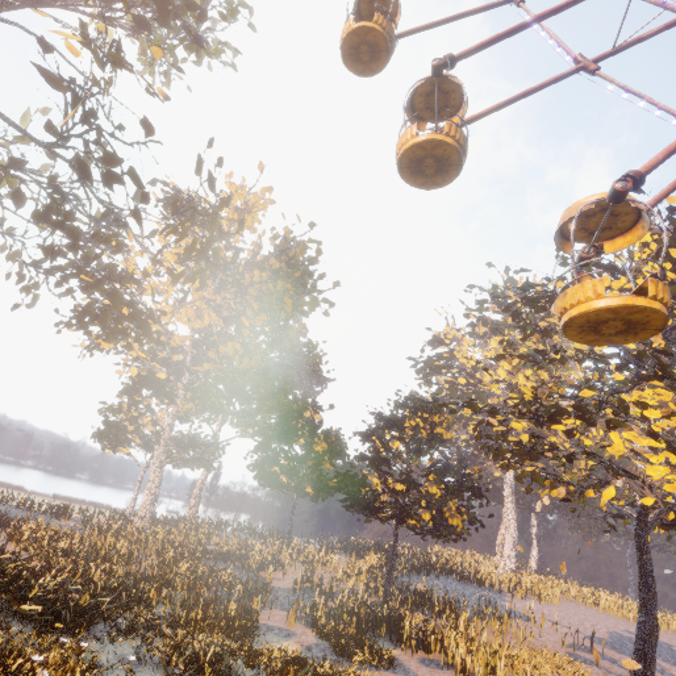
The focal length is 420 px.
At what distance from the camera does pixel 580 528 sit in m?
64.3

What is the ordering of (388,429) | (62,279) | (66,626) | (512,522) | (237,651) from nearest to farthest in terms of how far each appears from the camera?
(66,626)
(237,651)
(388,429)
(62,279)
(512,522)

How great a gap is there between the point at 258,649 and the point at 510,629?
1670cm

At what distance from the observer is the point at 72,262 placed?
2443 cm

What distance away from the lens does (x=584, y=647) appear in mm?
23539

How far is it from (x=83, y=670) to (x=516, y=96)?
60.6 ft

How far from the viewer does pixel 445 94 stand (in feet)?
37.7

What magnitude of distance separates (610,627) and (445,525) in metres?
17.2

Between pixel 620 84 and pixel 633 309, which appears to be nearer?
pixel 633 309

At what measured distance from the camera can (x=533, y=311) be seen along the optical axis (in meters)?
21.0

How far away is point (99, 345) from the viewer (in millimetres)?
29260

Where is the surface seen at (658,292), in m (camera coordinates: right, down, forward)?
(5.33, -0.75, 7.42)

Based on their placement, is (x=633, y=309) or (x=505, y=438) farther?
(x=505, y=438)

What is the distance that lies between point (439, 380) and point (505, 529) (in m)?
20.4

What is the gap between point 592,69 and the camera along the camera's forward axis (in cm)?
1229

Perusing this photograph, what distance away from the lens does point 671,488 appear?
15489 millimetres

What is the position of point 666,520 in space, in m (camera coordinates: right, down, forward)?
(15.01, 8.42, 20.39)

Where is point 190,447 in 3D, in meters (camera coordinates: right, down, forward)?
(-12.29, 9.09, 33.88)

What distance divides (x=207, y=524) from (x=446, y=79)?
3674cm

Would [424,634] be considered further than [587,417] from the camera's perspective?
Yes

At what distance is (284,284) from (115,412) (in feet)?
57.5

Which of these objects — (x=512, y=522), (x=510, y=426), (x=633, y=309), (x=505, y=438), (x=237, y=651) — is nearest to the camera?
(x=633, y=309)

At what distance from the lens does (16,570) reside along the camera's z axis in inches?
476
